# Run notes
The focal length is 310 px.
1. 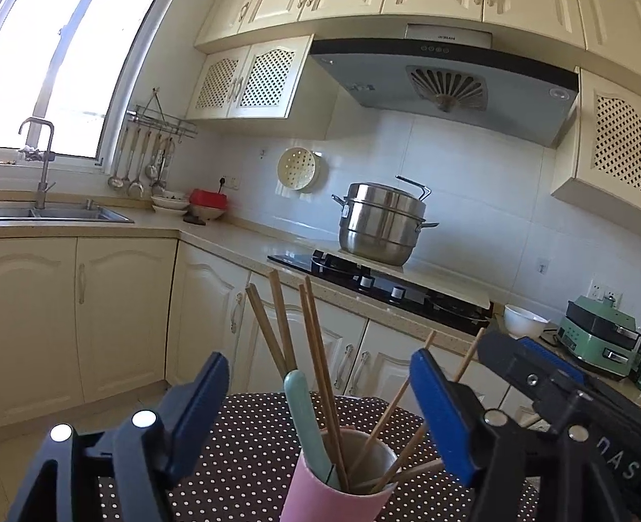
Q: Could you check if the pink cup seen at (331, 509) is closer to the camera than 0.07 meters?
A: no
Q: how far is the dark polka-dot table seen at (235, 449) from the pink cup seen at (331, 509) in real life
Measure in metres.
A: approximately 0.173 meters
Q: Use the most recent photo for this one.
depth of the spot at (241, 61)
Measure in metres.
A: approximately 1.318 meters
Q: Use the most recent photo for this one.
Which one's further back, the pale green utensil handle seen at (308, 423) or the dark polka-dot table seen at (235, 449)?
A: the dark polka-dot table
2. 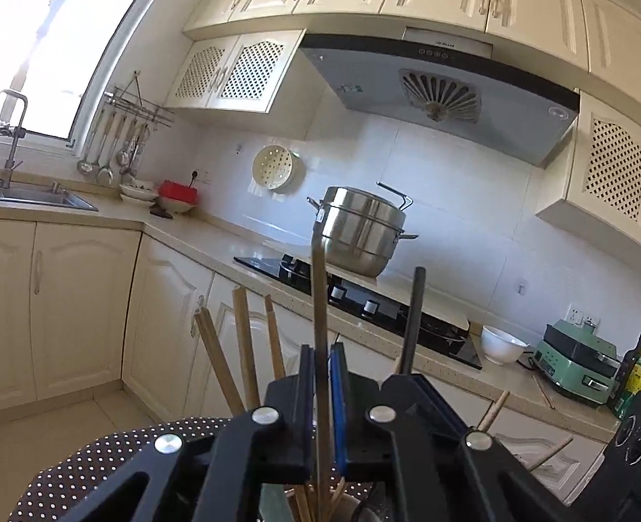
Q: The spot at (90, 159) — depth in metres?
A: approximately 1.133 meters
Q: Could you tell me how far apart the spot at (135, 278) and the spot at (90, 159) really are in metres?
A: approximately 0.691 meters
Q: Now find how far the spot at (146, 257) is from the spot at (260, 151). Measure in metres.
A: approximately 0.751 meters
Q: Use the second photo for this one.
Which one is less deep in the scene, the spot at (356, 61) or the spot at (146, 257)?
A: the spot at (356, 61)
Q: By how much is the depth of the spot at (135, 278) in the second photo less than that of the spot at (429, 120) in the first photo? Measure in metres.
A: 0.179 meters
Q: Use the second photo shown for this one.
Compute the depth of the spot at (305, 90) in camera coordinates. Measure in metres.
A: approximately 1.244 meters
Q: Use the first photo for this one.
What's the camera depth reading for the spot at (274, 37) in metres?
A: approximately 1.200 meters
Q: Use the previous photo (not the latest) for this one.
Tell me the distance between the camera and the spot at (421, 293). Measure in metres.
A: approximately 1.010 meters
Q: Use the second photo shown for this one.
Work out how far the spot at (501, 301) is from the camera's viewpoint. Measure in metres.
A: approximately 1.046 meters
